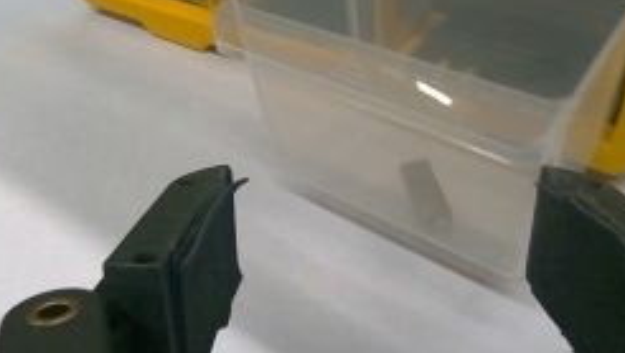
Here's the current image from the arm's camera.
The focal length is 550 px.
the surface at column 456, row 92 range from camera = 14.2 cm
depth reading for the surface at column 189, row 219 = 8.4 cm
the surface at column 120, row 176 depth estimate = 28.5 cm
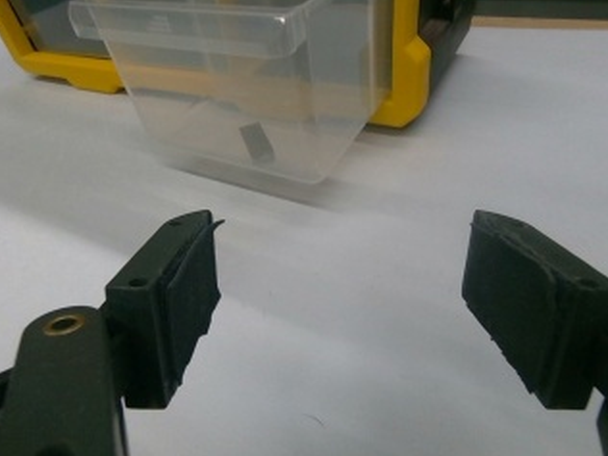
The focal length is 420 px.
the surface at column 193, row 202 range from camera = 23.7 cm
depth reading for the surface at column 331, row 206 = 22.2 cm
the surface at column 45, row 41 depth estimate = 38.0 cm
